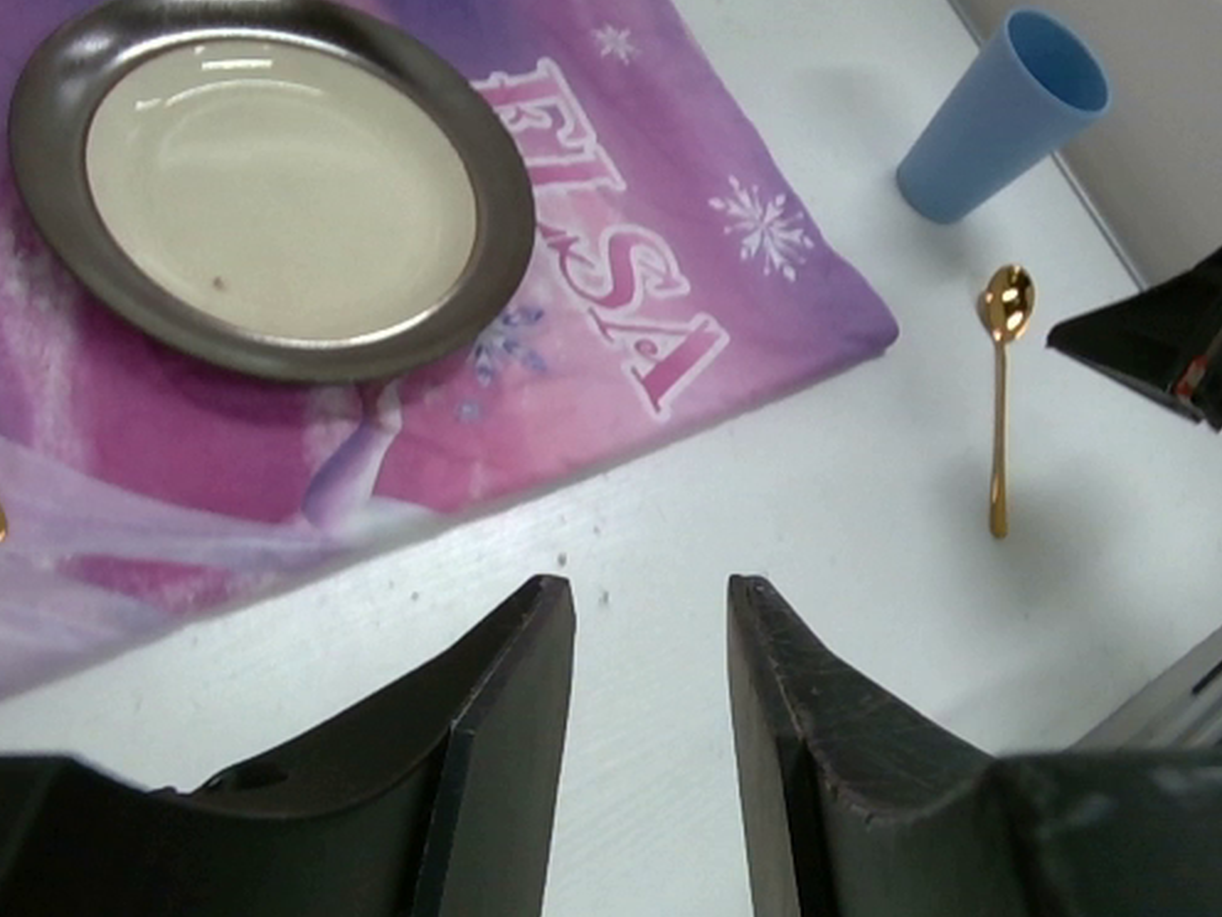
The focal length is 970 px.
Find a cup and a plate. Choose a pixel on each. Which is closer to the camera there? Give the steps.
Cup: pixel (1003, 112), depth ≈ 59.6 cm
Plate: pixel (277, 173), depth ≈ 45.4 cm
Comparison: 45.4 < 59.6
Closer: plate
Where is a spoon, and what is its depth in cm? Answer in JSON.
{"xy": [1003, 400], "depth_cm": 63.6}
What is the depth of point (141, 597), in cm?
35.0
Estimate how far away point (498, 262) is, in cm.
46.7
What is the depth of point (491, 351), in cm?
46.9
